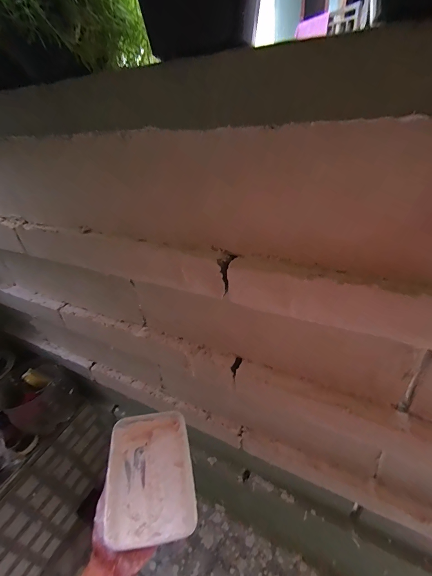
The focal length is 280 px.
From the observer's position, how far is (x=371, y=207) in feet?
1.354

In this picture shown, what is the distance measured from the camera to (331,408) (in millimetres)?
563

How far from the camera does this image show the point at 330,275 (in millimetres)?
446

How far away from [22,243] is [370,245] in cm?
83.8

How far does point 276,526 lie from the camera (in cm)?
126.5

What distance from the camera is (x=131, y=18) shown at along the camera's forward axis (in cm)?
39.0

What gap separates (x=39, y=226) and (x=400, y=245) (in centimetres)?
77.8

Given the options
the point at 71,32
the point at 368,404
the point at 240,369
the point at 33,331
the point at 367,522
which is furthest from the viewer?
the point at 33,331

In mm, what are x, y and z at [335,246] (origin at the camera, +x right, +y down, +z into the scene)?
(184, -64, 437)

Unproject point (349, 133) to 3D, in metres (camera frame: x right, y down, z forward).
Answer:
(0.177, -0.205, 0.376)

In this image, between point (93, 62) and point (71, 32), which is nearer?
point (71, 32)

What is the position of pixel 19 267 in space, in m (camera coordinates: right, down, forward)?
(-0.639, -0.067, 0.922)

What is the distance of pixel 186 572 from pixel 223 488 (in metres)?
0.321

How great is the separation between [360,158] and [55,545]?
1733 mm

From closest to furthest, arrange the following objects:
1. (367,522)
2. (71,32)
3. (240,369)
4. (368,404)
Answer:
(71,32)
(368,404)
(240,369)
(367,522)

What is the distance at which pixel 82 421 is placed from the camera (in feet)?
3.983

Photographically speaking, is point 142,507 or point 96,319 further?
point 96,319

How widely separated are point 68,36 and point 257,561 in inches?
67.88

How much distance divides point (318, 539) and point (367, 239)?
1.406m

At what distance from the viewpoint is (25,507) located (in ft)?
3.439

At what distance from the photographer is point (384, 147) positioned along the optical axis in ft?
1.260

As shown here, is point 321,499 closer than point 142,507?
No

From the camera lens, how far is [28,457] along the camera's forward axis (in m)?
1.031
